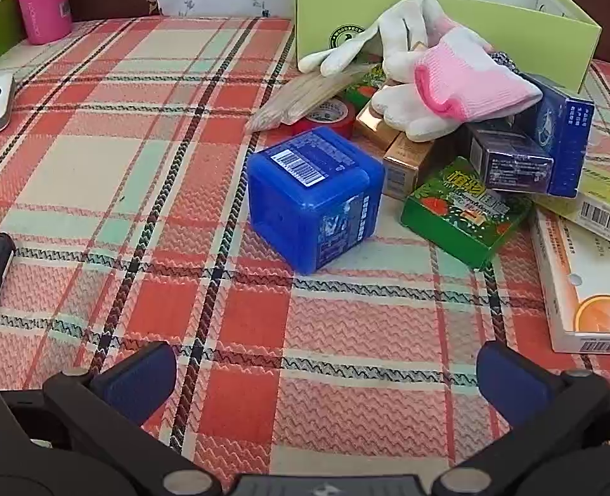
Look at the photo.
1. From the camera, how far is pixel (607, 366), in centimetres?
21.5 centimetres
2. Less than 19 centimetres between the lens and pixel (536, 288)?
no
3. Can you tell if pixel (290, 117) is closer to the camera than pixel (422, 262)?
no
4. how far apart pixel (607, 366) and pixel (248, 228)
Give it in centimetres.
22.5 centimetres
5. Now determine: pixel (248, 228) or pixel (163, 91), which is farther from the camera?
pixel (163, 91)
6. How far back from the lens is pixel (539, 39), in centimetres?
35.0 centimetres
